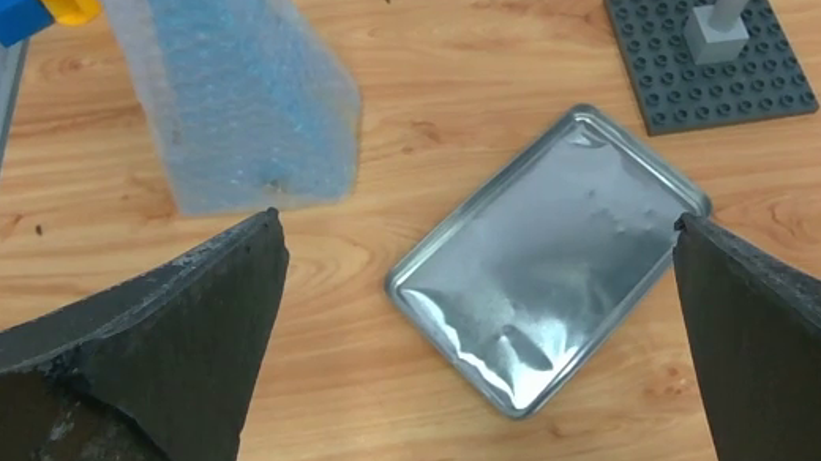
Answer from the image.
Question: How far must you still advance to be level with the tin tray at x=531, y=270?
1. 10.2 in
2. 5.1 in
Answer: 2

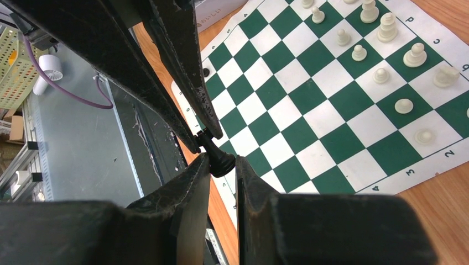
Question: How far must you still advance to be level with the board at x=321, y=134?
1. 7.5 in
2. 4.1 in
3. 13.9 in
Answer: 2

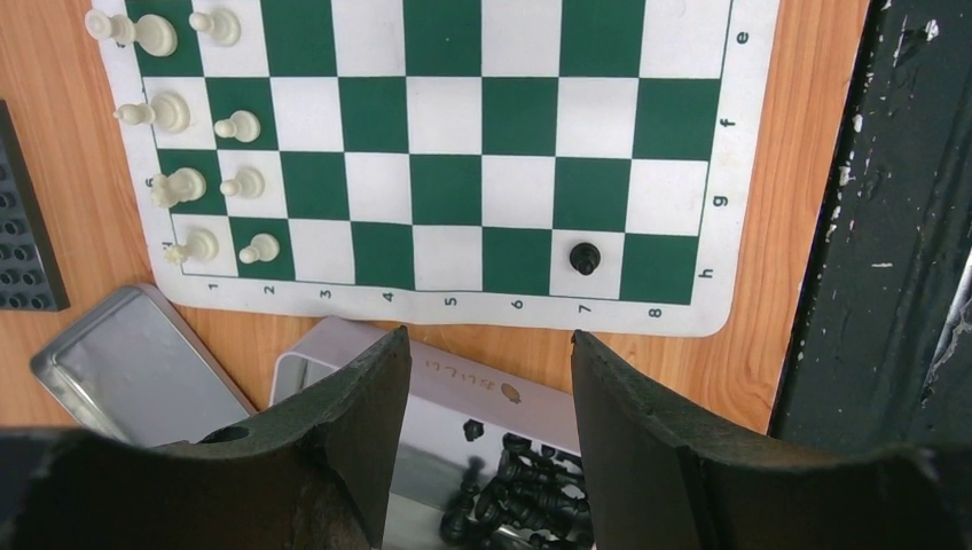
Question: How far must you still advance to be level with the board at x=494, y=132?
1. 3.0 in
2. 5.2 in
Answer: 2

